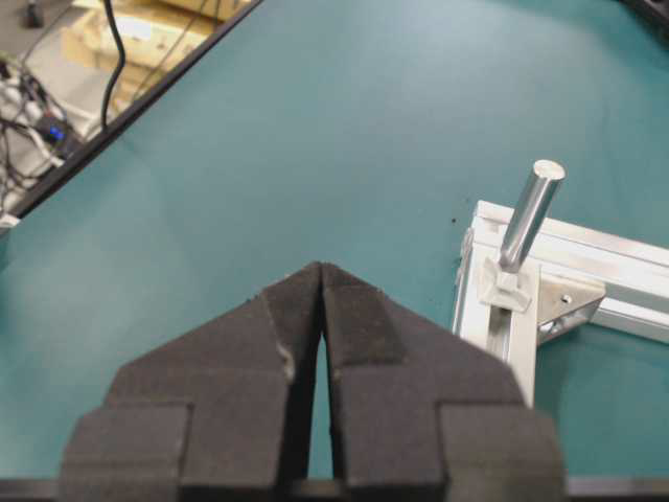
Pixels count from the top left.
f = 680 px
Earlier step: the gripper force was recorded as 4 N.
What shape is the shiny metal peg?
A cylinder
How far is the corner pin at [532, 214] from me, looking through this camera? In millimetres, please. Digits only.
241
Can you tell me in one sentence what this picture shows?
A dark gripper reaches over a green-blue table that has a metal frame with an upright peg on the right, with some cables and yellow objects beyond the table's edge.
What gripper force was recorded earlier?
4 N
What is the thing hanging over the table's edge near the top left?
A black cable
